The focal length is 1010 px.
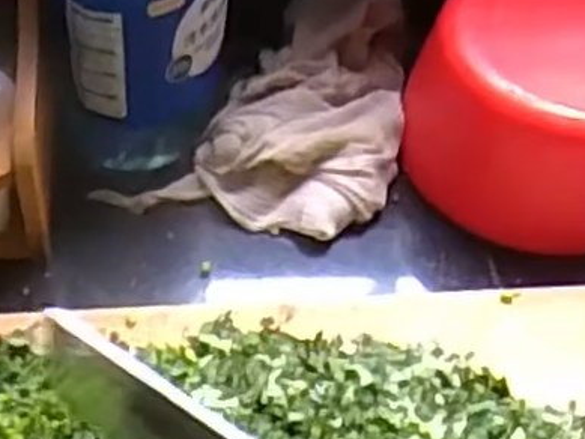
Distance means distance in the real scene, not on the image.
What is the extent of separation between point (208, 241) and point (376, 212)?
0.10 m

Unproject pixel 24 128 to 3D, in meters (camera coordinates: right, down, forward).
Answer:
(-0.137, -0.046, 0.511)

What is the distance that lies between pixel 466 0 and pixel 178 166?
212 mm

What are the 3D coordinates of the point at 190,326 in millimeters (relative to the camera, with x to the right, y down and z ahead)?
(-55, 58, 539)

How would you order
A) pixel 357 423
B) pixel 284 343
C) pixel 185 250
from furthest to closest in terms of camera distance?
pixel 185 250 → pixel 284 343 → pixel 357 423

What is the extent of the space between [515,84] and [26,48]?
0.27 m

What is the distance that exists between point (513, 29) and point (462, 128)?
2.46 inches

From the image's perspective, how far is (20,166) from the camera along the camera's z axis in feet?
1.69

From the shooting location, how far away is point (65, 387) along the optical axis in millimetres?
486

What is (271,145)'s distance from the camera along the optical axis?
0.60m

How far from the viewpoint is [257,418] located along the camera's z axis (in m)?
0.46

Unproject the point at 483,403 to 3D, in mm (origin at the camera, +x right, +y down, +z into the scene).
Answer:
(90, 87, 483)

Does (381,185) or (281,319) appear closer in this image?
(281,319)

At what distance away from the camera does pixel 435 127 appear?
61.1cm

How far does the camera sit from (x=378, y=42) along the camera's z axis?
26.20 inches

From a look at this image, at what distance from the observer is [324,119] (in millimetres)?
613

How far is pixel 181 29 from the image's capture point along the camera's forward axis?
55.5cm

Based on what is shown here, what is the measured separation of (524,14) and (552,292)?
161mm

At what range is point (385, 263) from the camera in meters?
0.59

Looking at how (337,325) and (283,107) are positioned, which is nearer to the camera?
(337,325)

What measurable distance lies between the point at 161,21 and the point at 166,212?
0.12 meters

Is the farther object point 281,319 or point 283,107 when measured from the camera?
point 283,107

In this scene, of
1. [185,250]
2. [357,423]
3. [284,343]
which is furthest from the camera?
[185,250]
